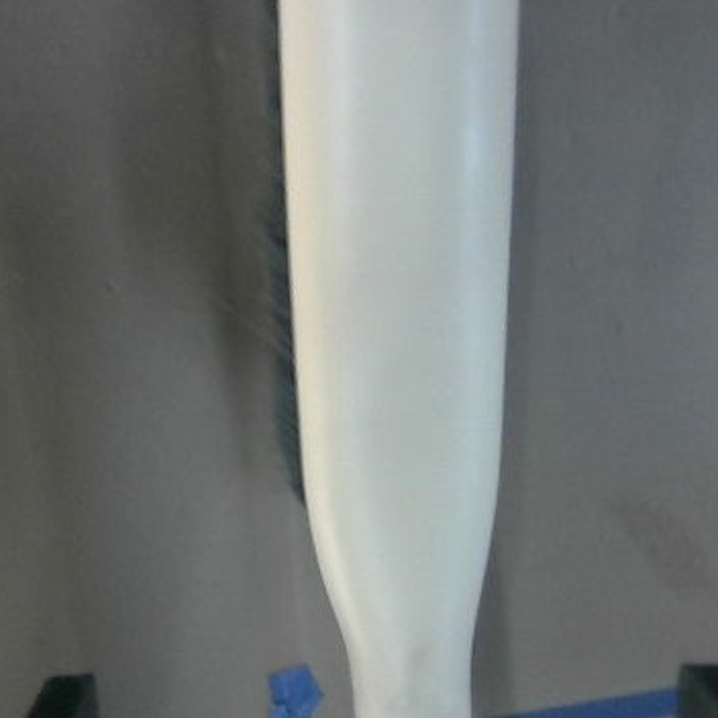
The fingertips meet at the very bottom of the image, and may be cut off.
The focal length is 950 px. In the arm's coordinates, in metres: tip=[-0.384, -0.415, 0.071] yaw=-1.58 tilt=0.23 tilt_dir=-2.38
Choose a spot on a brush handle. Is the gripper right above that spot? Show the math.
Brush handle: pixel (394, 270)
Where the gripper would land: (351, 615)
Gap right in the picture: about 0.006 m
Gap up in the picture: about 0.069 m
Picture right, in the arm's axes = (cos(yaw), sin(yaw)) = (cos(-1.58), sin(-1.58)) = (-0.009, -1.000)
Picture up, in the arm's axes = (-sin(yaw), cos(yaw)) = (1.000, -0.009)
Move = gap right * picture right + gap up * picture up = 0.006 * (-0.009, -1.000) + 0.069 * (1.000, -0.009) = (0.069, -0.007) m
Target = tip + move = (-0.384, -0.415) + (0.069, -0.007) = (-0.315, -0.422) m
Distance to move = sqrt(0.069^2 + (-0.007)^2) = 0.069 m
Lined up (within 0.02 m)? 0.069 >= 0.02, so no
